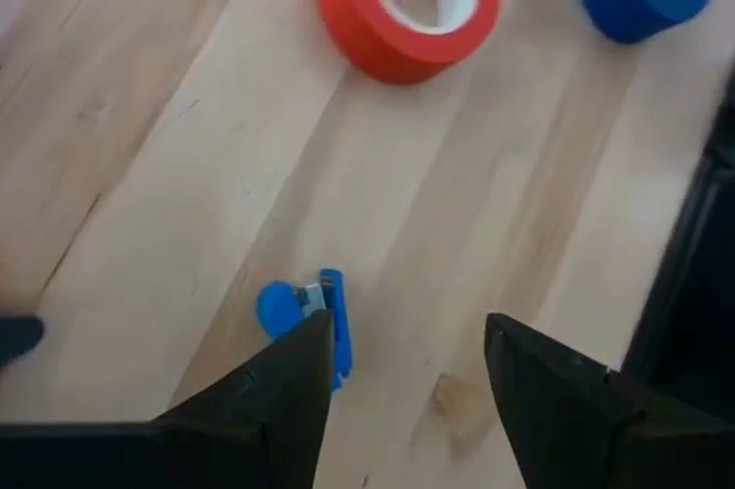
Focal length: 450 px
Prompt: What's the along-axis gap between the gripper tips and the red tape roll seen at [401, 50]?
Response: Close to 6.0 centimeters.

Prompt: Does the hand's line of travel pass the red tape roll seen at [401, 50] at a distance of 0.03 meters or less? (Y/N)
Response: N

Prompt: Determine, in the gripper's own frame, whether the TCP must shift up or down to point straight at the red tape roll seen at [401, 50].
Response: Shift up.

